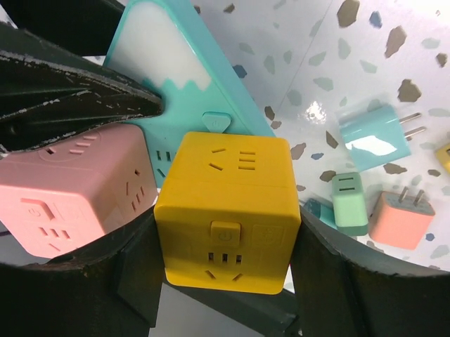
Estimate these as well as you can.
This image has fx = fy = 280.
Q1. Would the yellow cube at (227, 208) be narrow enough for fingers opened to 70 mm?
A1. yes

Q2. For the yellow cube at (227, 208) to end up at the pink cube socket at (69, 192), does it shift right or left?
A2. left

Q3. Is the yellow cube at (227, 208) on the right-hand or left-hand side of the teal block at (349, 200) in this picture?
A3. left

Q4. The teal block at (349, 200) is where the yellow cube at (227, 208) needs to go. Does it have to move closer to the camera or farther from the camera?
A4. farther

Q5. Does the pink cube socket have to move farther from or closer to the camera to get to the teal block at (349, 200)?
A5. farther

